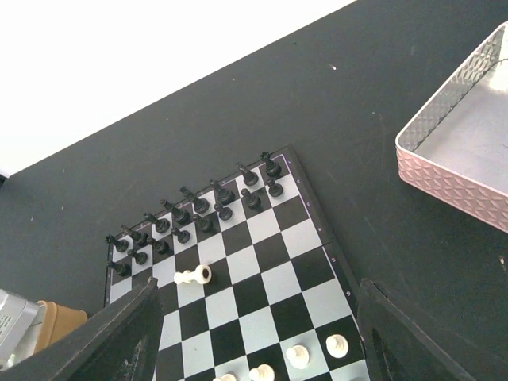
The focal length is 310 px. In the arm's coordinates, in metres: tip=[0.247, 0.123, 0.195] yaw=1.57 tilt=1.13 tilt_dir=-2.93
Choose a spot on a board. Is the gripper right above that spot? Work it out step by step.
Board: at (279, 293)
Spot straight below the gripper: (359, 367)
Offset right in the picture ≈ -0.058 m
Offset up in the picture ≈ 0.061 m
Picture right, in the arm's axes = (cos(yaw), sin(yaw)) = (cos(1.57), sin(1.57)) = (0.001, 1.000)
Picture up, in the arm's axes = (-sin(yaw), cos(yaw)) = (-1.000, 0.001)
Move = offset right * picture right + offset up * picture up = -0.058 * (0.001, 1.000) + 0.061 * (-1.000, 0.001) = (-0.061, -0.058) m
Goal = tip + move = (0.247, 0.123) + (-0.061, -0.058) = (0.186, 0.065) m
Distance to move = sqrt((-0.061)^2 + (-0.058)^2) = 0.084 m
Lined up (within 0.02 m)? 0.084 >= 0.02, so no
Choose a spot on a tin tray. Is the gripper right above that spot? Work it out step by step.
Tin tray: at (452, 146)
Spot straight below the gripper: (359, 367)
Offset right in the picture ≈ 0.119 m
Offset up in the picture ≈ 0.180 m
Picture right, in the arm's axes = (cos(yaw), sin(yaw)) = (cos(1.57), sin(1.57)) = (0.001, 1.000)
Picture up, in the arm's axes = (-sin(yaw), cos(yaw)) = (-1.000, 0.001)
Move = offset right * picture right + offset up * picture up = 0.119 * (0.001, 1.000) + 0.180 * (-1.000, 0.001) = (-0.180, 0.119) m
Goal = tip + move = (0.247, 0.123) + (-0.180, 0.119) = (0.067, 0.242) m
Distance to move = sqrt((-0.180)^2 + 0.119^2) = 0.216 m
Lined up (within 0.02 m)? 0.216 >= 0.02, so no
